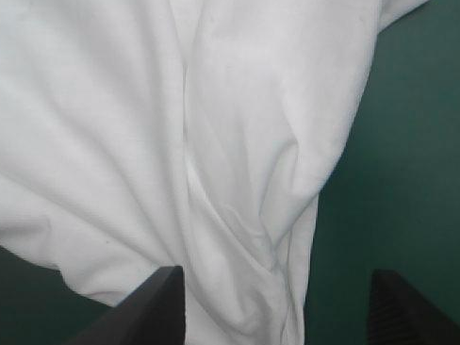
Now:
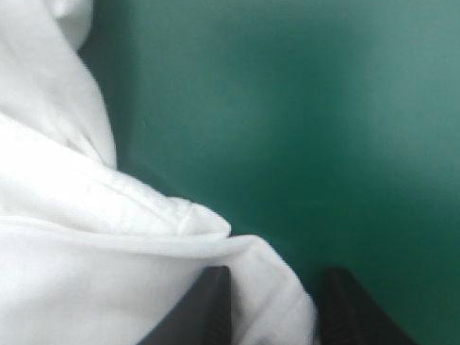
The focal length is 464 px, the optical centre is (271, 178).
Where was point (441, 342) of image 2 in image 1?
out of view
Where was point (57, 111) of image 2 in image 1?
out of view
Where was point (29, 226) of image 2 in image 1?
out of view
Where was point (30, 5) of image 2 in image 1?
out of view
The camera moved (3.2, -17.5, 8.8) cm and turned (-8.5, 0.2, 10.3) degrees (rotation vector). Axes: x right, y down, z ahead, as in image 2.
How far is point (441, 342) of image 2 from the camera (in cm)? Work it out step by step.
In image 1: out of view, so can't triangulate
Depth by eye ≈ 12.4 cm
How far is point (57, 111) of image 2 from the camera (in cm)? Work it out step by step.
In image 1: out of view, so can't triangulate
Depth by eye ≈ 10.0 cm
